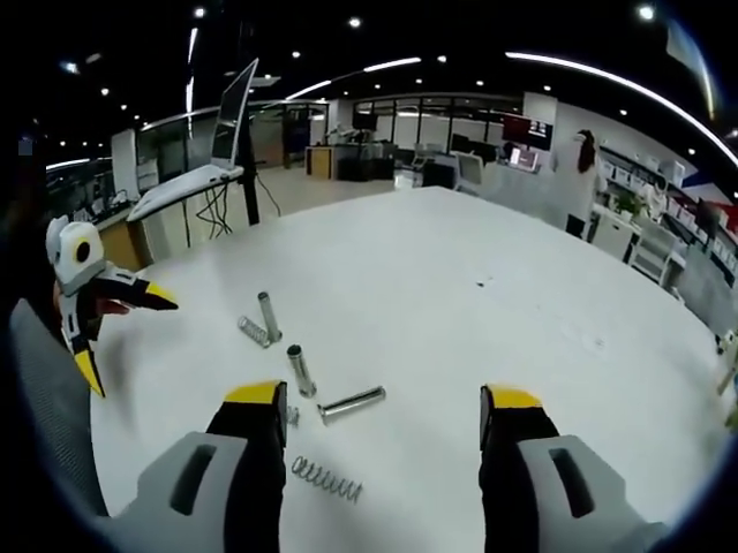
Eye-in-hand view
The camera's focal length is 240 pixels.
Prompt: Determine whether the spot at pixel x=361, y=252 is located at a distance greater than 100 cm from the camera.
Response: no

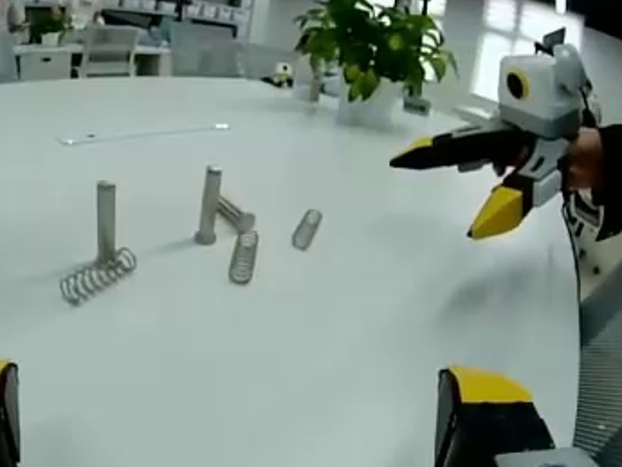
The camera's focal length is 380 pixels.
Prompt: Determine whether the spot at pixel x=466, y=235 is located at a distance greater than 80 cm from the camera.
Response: no

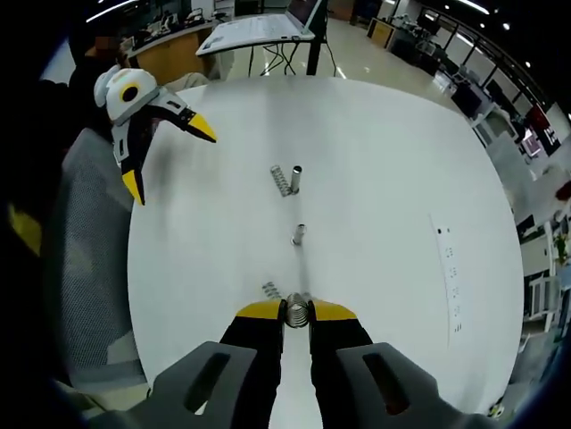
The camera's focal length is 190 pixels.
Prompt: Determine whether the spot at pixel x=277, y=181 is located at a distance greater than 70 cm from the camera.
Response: no

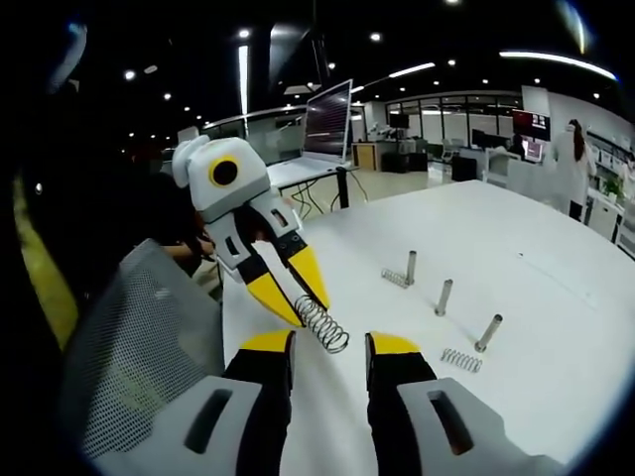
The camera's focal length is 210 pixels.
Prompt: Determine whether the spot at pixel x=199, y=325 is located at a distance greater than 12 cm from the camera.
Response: yes

